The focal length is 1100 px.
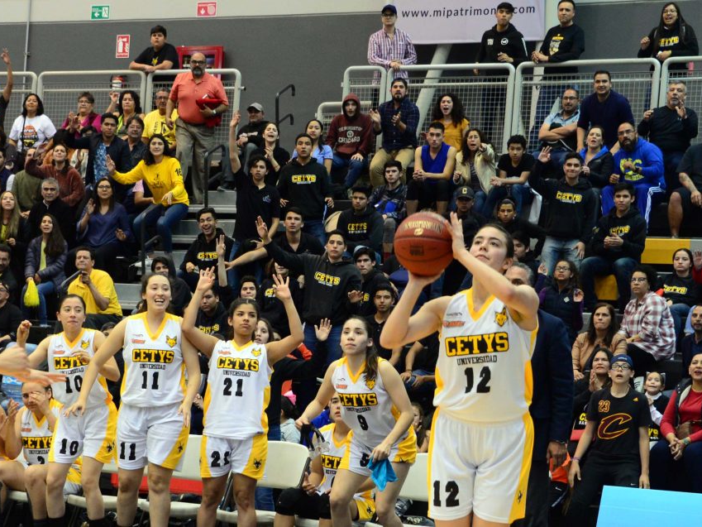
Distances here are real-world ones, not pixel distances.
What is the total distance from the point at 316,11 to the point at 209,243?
648cm

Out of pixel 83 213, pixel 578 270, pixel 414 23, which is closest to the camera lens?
pixel 578 270

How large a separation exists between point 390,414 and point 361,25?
10676 mm

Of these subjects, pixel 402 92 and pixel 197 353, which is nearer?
pixel 197 353

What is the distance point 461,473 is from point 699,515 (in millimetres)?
1306

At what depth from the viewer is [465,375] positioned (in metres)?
5.84

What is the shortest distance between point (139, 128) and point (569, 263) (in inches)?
254

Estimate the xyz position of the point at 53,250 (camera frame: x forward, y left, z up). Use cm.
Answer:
(1315, 356, 16)

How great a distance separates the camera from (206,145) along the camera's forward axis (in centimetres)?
1497

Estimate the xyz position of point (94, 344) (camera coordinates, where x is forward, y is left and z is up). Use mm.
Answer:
(9304, 2167, -685)

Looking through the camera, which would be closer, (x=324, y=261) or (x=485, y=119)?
(x=324, y=261)

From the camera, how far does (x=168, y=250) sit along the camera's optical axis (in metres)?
13.9

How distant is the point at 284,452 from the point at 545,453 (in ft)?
10.4

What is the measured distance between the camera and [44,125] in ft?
52.5

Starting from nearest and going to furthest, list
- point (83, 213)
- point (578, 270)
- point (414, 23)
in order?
point (578, 270), point (83, 213), point (414, 23)

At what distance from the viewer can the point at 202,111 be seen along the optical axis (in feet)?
48.2

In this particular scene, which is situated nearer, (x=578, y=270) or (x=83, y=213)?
(x=578, y=270)

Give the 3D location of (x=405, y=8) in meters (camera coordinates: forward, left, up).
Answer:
(16.43, -0.82, 3.81)

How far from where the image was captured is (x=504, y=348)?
5.80 meters

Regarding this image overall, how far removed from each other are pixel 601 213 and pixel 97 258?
6095 millimetres

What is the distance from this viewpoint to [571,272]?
36.5ft

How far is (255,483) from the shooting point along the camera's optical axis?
8.76 meters

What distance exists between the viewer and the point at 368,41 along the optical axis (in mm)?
17499
